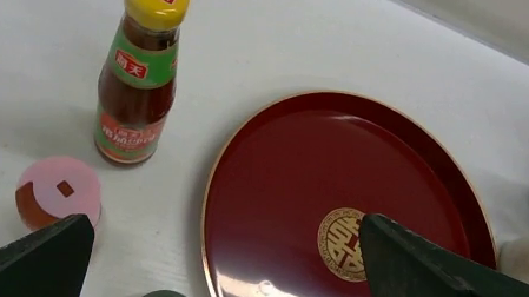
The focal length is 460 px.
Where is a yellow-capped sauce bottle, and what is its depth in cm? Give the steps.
Position in the image: (138, 73)
Endpoints: (106, 59), (175, 71)
Size in the image = sqrt((175 - 106)**2 + (71 - 59)**2) = 70 px
Physical size ~ 4.2 cm
Distance from the camera = focal length * physical size / size in the image = 460 * 4.2 / 70 = 27.6 cm
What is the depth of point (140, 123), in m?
0.315
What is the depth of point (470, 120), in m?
0.546
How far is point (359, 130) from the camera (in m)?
0.482
